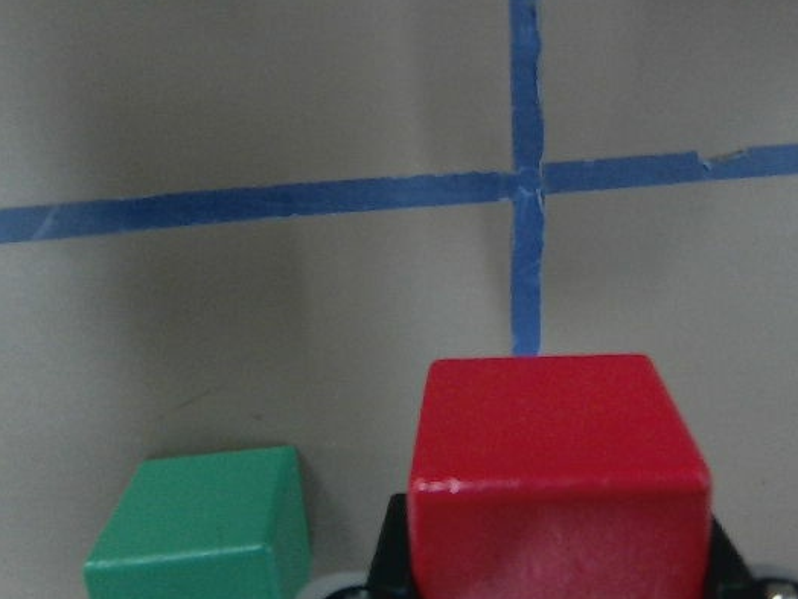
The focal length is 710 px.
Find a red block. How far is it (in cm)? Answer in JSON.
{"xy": [561, 483], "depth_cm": 11.4}
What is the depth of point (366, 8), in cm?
19.4
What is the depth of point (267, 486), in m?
0.212
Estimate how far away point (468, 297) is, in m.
0.226
